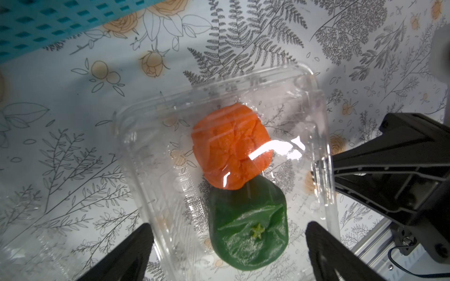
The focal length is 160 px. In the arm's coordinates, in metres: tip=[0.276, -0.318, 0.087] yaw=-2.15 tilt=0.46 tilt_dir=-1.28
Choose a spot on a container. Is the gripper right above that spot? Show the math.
Container: at (153, 125)
Where the gripper would land: (207, 184)
Offset right in the image ≈ -0.046 m
Offset up in the image ≈ 0.057 m
Image right, in the arm's axes = (cos(yaw), sin(yaw)) = (cos(-2.15), sin(-2.15)) = (-0.547, -0.837)
Image up, in the arm's axes = (-sin(yaw), cos(yaw)) = (0.837, -0.547)
Move = offset right × image right + offset up × image up = -0.046 × (-0.547, -0.837) + 0.057 × (0.837, -0.547) = (0.073, 0.007) m
Target = tip + move = (0.276, -0.318) + (0.073, 0.007) = (0.349, -0.311) m
Distance to move = √(0.073² + 0.007²) = 0.073 m
Lined up (within 0.02 m)? 0.073 ≥ 0.02, so no
